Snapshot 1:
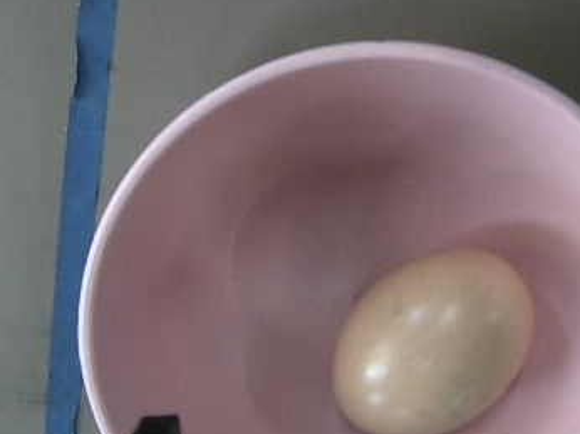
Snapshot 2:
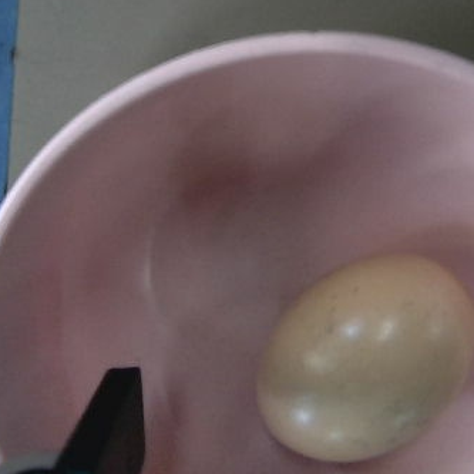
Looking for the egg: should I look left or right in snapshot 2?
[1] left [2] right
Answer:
2
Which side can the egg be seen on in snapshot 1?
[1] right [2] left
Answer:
1
